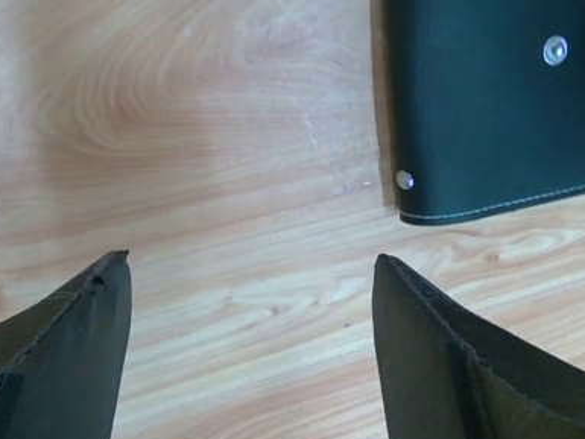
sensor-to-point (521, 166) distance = 8.9 inches.
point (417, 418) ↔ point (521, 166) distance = 5.4 inches.
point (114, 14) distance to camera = 7.5 inches.
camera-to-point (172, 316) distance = 9.0 inches.
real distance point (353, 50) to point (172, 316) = 4.3 inches.
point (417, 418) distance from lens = 4.4 inches.
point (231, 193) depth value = 8.6 inches.
